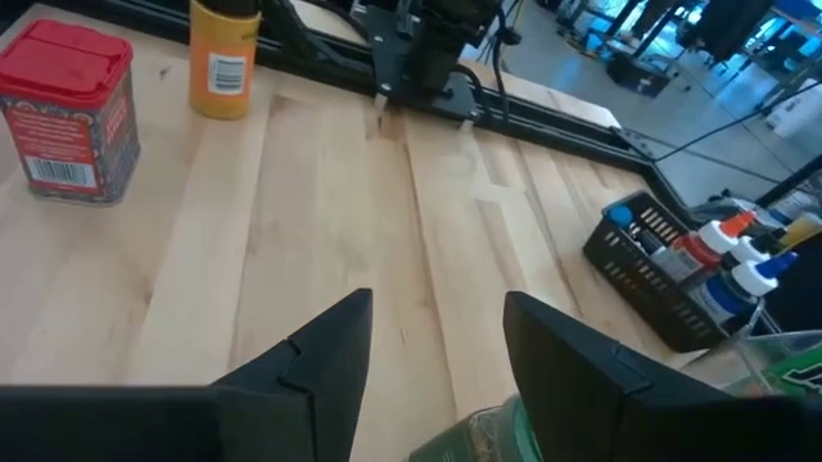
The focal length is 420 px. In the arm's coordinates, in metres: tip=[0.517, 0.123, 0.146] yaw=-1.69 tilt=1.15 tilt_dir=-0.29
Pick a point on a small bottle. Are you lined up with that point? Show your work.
Small bottle: at (695, 252)
Going straight down, the gripper lands: below the image
Gap right in the image ≈ 0.291 m
Gap up in the image ≈ 0.179 m
Image right, in the arm's axes = (cos(yaw), sin(yaw)) = (cos(-1.69), sin(-1.69)) = (-0.119, -0.993)
Image up, in the arm's axes = (-sin(yaw), cos(yaw)) = (0.993, -0.119)
Move = gap right × image right + gap up × image up = 0.291 × (-0.119, -0.993) + 0.179 × (0.993, -0.119) = (0.143, -0.310) m
Target = tip + move = (0.517, 0.123) + (0.143, -0.310) = (0.660, -0.187) m
Distance to move = √(0.143² + (-0.310)²) = 0.341 m
Lined up (within 0.02 m)? 0.341 ≥ 0.02, so no
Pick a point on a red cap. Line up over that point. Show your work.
Red cap: at (735, 225)
Going straight down, the gripper lands: below the image
Gap right in the image ≈ 0.305 m
Gap up in the image ≈ 0.187 m
Image right, in the arm's axes = (cos(yaw), sin(yaw)) = (cos(-1.69), sin(-1.69)) = (-0.119, -0.993)
Image up, in the arm's axes = (-sin(yaw), cos(yaw)) = (0.993, -0.119)
Move = gap right × image right + gap up × image up = 0.305 × (-0.119, -0.993) + 0.187 × (0.993, -0.119) = (0.149, -0.325) m
Target = tip + move = (0.517, 0.123) + (0.149, -0.325) = (0.666, -0.202) m
Distance to move = √(0.149² + (-0.325)²) = 0.358 m
Lined up already (within 0.02 m)? 0.358 ≥ 0.02, so no
